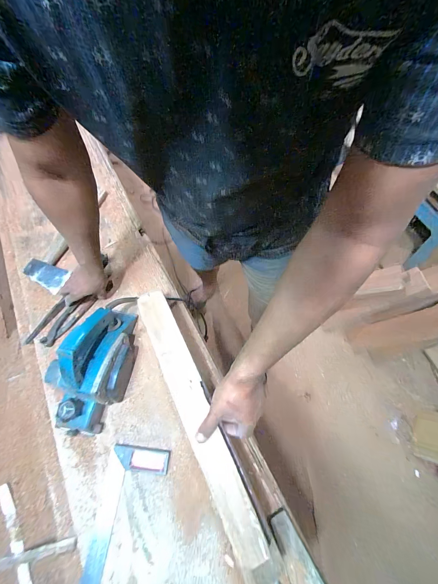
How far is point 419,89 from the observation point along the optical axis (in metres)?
0.162

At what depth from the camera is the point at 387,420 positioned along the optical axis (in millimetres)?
1093

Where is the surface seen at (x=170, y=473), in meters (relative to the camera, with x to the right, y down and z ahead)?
(-0.098, 0.365, 0.524)

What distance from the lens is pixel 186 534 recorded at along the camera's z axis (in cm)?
48.2

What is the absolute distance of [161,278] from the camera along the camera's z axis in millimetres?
727

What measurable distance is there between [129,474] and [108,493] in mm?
50

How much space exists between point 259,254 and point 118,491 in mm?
551

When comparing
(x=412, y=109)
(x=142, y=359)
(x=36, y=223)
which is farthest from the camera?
(x=36, y=223)

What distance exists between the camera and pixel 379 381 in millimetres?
1166

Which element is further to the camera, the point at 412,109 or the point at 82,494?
the point at 82,494

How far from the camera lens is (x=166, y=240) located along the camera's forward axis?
1.588 meters

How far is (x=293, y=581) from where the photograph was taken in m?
0.431

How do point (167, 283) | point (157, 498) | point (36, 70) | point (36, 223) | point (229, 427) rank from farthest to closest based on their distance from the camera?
point (36, 223)
point (167, 283)
point (157, 498)
point (229, 427)
point (36, 70)

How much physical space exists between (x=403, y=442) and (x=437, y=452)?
4.24 inches

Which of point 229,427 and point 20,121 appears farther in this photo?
point 229,427

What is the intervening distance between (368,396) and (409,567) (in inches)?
21.27

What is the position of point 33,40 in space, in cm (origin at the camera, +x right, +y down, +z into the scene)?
(-13.5, -18.2, 18.9)

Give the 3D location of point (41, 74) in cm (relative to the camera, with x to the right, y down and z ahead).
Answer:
(-14.8, -18.1, 21.7)

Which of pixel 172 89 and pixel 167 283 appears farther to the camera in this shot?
pixel 167 283

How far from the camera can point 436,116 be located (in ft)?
0.543

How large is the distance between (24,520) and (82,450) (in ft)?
0.605

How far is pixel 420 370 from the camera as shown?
113.8 centimetres

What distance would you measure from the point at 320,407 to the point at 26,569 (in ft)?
3.439
